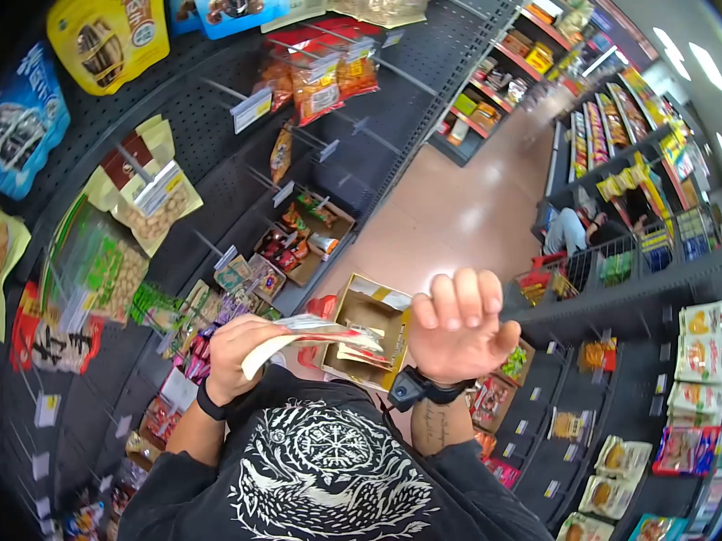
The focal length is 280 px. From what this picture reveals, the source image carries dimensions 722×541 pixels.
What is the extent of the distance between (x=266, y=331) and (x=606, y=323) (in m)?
1.287

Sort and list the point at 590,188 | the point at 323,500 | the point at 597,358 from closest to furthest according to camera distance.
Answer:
the point at 323,500, the point at 597,358, the point at 590,188

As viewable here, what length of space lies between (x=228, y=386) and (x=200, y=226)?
56.9cm

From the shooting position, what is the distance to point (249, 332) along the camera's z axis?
10.85 inches

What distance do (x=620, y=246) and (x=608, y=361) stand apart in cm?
55.2

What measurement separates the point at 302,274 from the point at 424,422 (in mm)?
1105

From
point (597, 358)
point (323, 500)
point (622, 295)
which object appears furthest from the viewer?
point (597, 358)

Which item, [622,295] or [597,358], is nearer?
[622,295]

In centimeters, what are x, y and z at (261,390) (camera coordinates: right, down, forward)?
(-18.4, 21.7, 44.9)

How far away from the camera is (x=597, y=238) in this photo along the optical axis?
1.293 metres

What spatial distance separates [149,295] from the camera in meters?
0.472

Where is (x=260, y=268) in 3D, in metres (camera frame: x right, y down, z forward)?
(-0.459, -0.012, 1.204)

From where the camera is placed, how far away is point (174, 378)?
989 millimetres

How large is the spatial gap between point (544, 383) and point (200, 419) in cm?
156.0

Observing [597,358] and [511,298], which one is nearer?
[597,358]

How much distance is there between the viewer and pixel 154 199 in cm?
23.6

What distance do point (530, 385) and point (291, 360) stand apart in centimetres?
136.4

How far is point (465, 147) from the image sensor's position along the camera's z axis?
190.4 centimetres

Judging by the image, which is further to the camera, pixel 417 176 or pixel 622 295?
pixel 417 176

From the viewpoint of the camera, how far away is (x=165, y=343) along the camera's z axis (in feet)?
1.460

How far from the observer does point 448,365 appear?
0.248 metres

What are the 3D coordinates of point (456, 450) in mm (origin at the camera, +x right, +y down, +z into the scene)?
(132, 256, 315)

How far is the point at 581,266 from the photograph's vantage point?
1.070 meters
